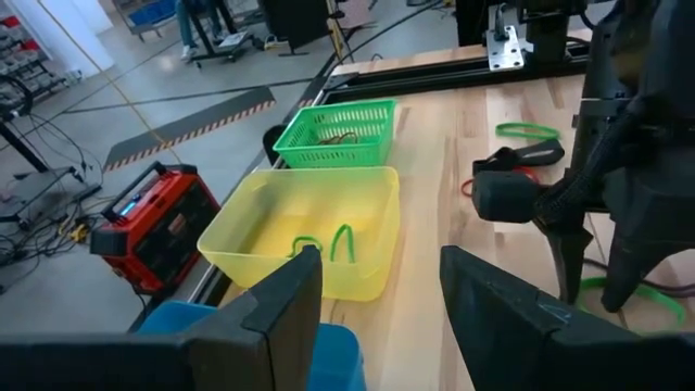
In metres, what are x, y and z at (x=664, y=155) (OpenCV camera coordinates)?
(0.170, -0.023, 0.189)

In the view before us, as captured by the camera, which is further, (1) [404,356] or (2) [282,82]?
(2) [282,82]

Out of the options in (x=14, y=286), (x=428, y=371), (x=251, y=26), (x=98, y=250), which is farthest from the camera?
(x=251, y=26)

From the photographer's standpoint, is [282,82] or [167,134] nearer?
[167,134]

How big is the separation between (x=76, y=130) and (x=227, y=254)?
4.387 m

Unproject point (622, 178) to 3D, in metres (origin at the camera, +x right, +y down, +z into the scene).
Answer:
(0.160, -0.012, 0.205)

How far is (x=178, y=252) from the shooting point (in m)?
1.573

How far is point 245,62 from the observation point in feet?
13.090

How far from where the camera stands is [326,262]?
0.937 feet

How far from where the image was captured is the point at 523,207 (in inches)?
9.50

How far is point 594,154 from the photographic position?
214 mm

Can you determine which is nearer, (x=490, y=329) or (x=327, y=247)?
(x=490, y=329)

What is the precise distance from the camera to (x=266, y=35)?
14.133ft

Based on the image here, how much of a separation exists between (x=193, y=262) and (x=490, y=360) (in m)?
1.778

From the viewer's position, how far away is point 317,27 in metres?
3.492

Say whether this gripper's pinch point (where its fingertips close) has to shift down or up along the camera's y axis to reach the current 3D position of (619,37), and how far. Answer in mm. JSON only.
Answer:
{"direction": "up", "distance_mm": 103}

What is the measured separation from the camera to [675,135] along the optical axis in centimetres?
18.5

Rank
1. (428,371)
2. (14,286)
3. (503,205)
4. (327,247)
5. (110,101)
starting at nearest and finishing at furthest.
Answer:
(503,205) < (428,371) < (327,247) < (14,286) < (110,101)

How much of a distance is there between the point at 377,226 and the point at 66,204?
2940 millimetres

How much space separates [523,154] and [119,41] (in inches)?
269.65

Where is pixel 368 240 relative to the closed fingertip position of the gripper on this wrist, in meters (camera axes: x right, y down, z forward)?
(0.009, 0.026, 0.271)

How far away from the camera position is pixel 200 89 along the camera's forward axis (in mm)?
3639

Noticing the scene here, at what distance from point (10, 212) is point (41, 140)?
1467mm

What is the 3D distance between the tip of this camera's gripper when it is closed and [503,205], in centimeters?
16.4

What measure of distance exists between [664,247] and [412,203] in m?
0.229

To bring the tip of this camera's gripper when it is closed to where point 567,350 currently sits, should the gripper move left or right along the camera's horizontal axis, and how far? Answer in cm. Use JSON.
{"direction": "right", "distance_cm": 2.3}

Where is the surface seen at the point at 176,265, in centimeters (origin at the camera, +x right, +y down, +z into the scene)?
(-77.8, 29.9, 156.4)
